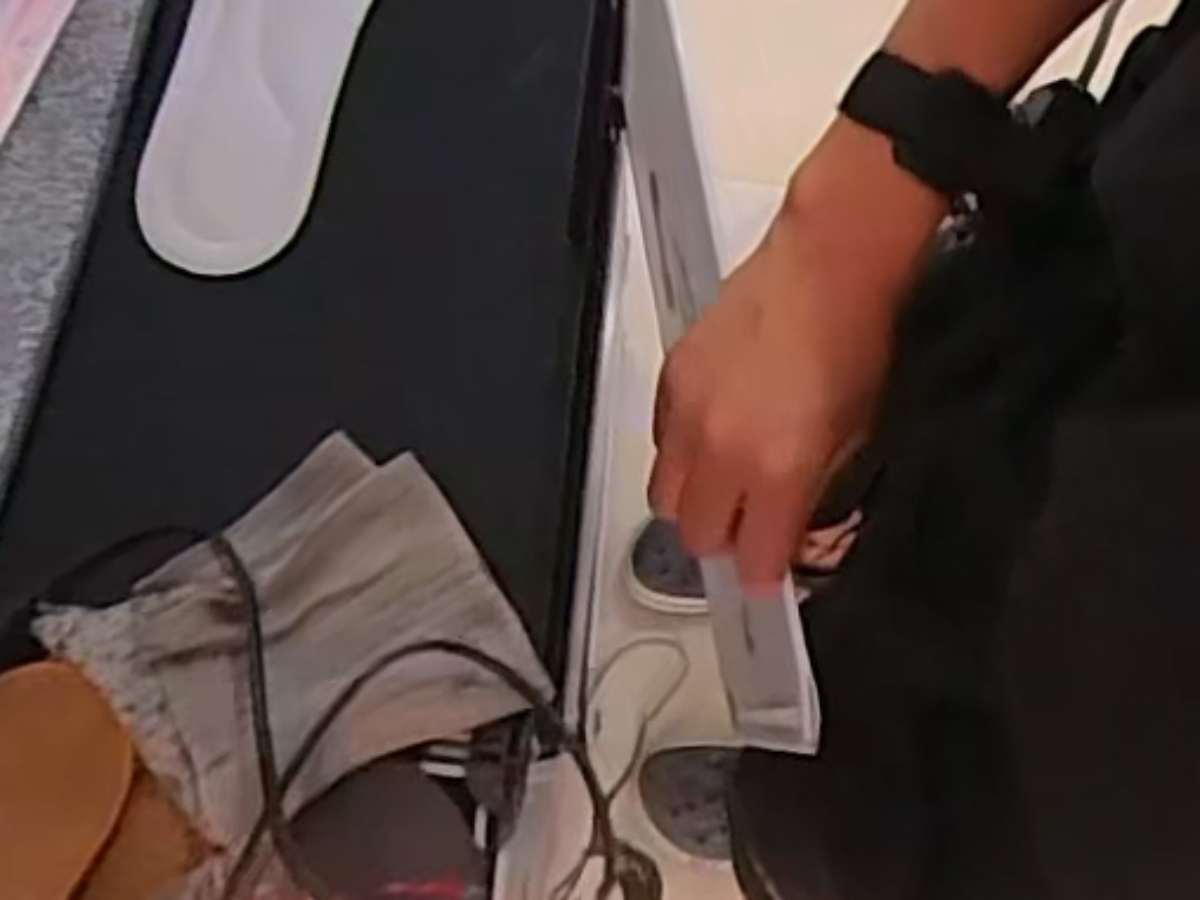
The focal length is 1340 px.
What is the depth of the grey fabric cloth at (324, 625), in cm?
45.2
